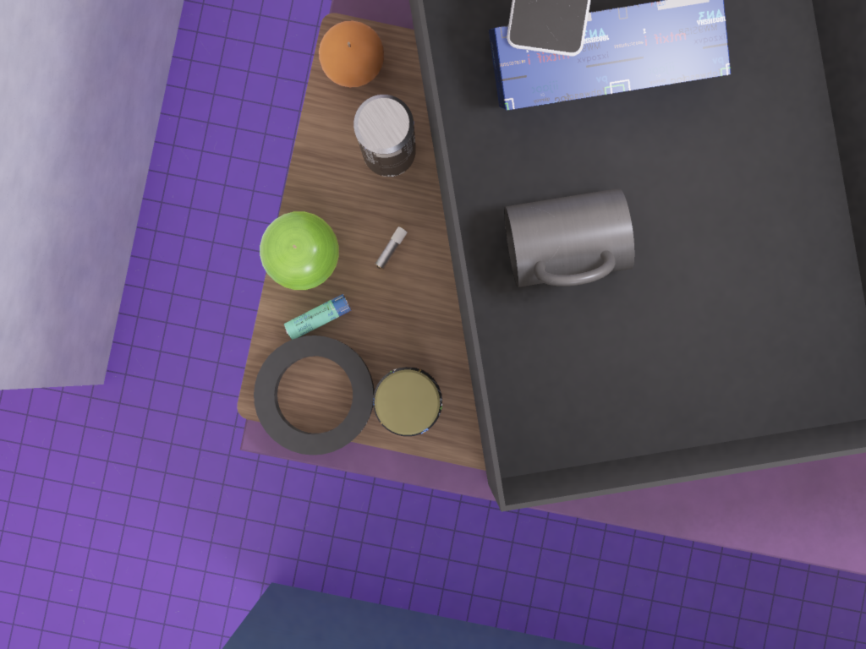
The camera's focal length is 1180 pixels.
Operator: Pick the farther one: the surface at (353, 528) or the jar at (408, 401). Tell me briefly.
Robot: The surface at (353, 528).
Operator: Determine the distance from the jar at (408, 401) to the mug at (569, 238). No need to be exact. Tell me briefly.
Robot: They're about 21 cm apart.
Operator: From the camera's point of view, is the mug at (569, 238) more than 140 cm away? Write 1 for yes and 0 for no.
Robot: 0
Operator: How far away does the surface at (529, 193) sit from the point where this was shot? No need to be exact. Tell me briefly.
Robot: Somewhere near 117 cm.
